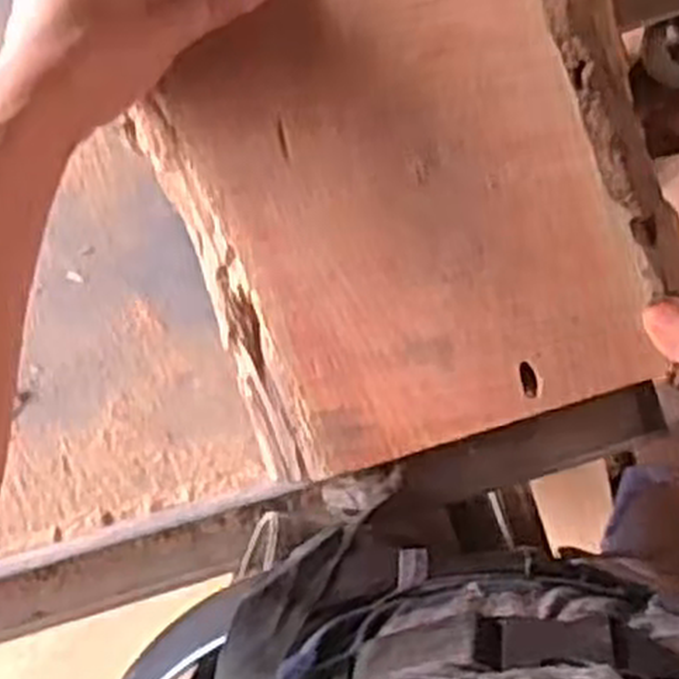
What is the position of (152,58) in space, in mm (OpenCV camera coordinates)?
(-85, -129, 463)

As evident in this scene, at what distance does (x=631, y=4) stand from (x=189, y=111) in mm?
247

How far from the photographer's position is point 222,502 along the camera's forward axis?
0.56 meters

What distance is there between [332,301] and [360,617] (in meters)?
0.17

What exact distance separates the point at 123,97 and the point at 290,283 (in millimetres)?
121

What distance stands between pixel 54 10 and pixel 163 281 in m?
0.18

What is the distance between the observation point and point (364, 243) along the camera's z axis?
1.657 ft

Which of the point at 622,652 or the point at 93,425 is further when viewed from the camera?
the point at 93,425

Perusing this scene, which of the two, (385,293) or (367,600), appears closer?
(367,600)

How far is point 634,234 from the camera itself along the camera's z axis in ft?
1.60

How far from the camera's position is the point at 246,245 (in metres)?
0.51

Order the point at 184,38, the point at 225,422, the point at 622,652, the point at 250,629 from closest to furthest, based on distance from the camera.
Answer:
1. the point at 622,652
2. the point at 250,629
3. the point at 184,38
4. the point at 225,422

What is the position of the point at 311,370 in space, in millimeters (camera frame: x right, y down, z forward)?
(-14, 15, 515)

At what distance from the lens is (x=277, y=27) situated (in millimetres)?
497

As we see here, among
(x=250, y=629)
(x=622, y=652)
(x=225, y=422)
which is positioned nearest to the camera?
(x=622, y=652)

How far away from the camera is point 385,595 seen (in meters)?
0.42

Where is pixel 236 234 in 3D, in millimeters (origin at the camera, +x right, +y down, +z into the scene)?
(-51, -53, 511)

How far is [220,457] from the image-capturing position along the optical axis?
1.910ft

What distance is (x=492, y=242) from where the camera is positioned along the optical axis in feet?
1.63

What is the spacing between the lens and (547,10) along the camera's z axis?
0.48m

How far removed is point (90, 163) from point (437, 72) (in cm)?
20.4

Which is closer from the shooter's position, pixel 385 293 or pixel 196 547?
pixel 385 293

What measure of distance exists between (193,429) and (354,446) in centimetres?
11.0
